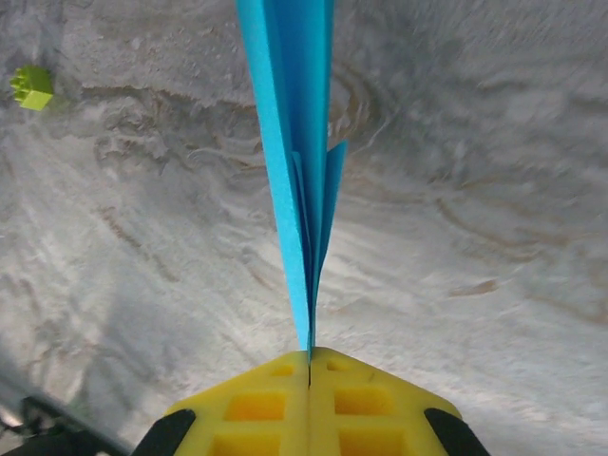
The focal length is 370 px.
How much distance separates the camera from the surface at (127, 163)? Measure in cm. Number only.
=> 33
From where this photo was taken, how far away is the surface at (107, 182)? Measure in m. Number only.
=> 0.34
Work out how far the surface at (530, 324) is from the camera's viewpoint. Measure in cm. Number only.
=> 18
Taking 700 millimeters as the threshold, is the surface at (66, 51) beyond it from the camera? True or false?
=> False.
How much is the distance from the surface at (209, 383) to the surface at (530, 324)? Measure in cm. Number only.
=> 23
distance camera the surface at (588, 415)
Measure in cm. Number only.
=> 17
